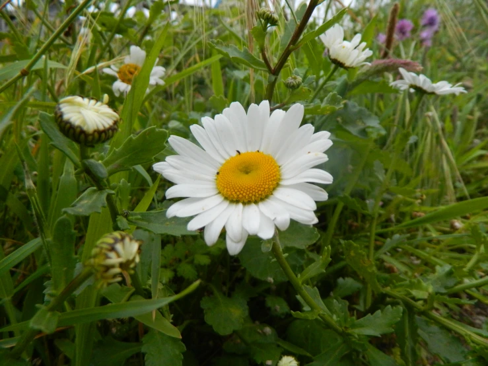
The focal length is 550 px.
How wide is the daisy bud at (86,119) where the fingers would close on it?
17 millimetres

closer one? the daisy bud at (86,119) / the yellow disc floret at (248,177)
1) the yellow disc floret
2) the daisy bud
2

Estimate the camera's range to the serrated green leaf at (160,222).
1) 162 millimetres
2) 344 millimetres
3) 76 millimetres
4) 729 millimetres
1

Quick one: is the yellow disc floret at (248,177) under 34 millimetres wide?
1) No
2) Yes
2

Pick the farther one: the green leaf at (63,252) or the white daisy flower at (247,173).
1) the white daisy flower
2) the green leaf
1

